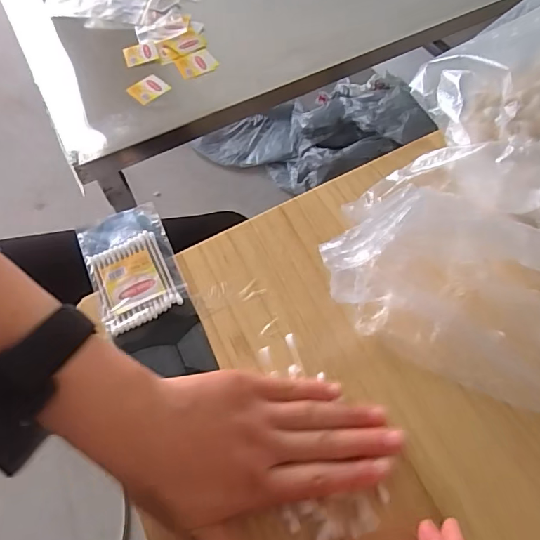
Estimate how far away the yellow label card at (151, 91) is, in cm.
58.4
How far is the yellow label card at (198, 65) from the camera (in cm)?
60.8
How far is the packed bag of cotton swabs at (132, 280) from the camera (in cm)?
37.3
